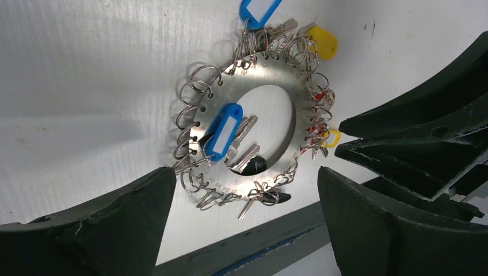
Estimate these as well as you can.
(1) If a wiper moved leftward across the whole photo, which would it pass later, the yellow tag at pixel (327, 42) or the blue-tagged key at pixel (228, 121)? Return JSON.
Solution: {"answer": "the blue-tagged key"}
(2) Hand placement for shoving the yellow tag at pixel (327, 42) toward the gripper: right or left side of it, from the camera's view? Return JSON.
Solution: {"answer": "right"}
